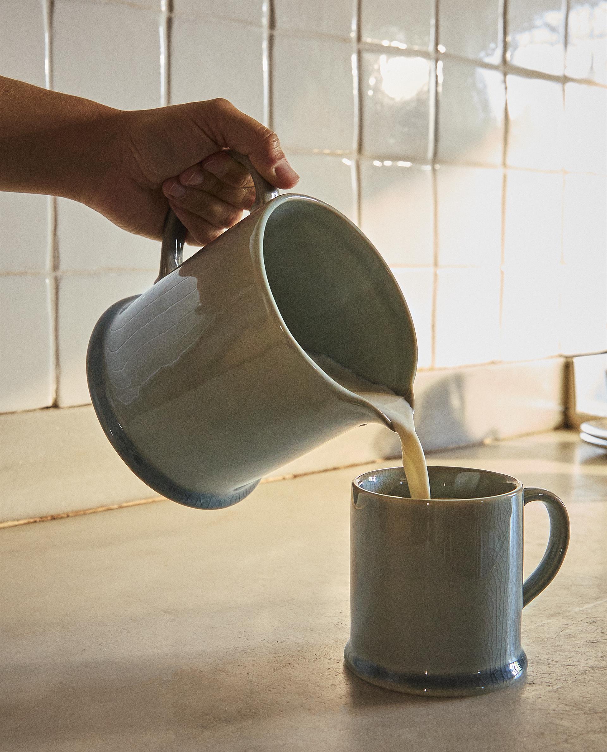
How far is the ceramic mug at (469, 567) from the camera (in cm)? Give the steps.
Edge pixels: (456, 466), (456, 695)
Real size ≈ 12.1 cm
Size in the image = 695 - 466 = 229 px
Focal length ≈ 840 px
Depth = focal length * real size / size in the image = 840 * 12.1 / 229 = 44.4 cm
